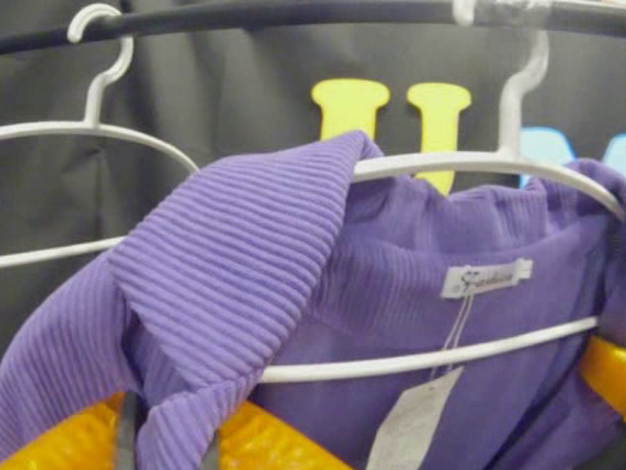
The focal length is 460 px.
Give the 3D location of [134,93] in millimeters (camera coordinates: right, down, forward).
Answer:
(-423, -389, 980)

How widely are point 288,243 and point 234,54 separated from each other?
0.992 metres

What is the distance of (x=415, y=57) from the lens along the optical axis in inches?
36.09

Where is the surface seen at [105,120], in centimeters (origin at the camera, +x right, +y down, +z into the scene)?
(-49.3, -31.0, 96.4)

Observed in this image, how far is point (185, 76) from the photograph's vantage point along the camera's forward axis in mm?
976

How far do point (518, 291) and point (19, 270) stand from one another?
945 mm

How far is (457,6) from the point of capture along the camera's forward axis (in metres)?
0.167

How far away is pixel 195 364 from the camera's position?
108 millimetres

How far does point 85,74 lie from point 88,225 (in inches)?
16.80

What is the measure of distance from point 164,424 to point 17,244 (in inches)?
36.28

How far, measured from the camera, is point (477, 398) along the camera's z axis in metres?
0.222

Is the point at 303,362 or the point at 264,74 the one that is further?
the point at 264,74

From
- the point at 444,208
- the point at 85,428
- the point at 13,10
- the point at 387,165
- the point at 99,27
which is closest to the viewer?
the point at 85,428

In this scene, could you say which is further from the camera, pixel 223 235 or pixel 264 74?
pixel 264 74

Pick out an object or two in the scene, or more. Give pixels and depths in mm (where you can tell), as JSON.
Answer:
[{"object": "black rail", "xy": [377, 11], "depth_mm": 193}, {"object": "white plastic hanger", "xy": [489, 165]}]

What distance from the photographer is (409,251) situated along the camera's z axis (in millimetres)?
187

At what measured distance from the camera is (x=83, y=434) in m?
0.097

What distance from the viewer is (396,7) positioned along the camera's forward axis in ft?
0.620
